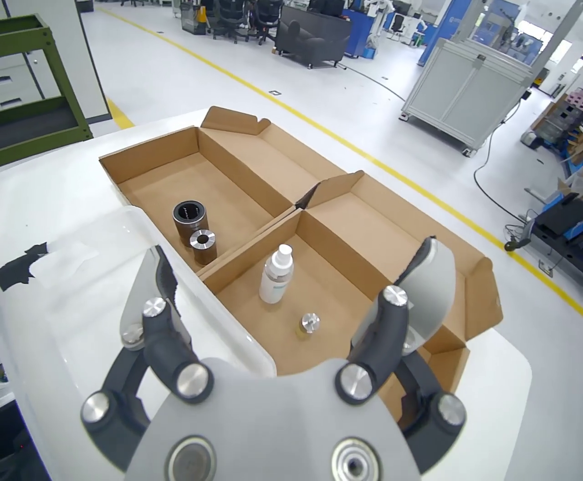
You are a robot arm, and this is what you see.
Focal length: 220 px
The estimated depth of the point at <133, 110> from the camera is 5.1 feet.
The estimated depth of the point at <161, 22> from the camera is 10.3 feet.
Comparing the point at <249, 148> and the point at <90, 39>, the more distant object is the point at <90, 39>.
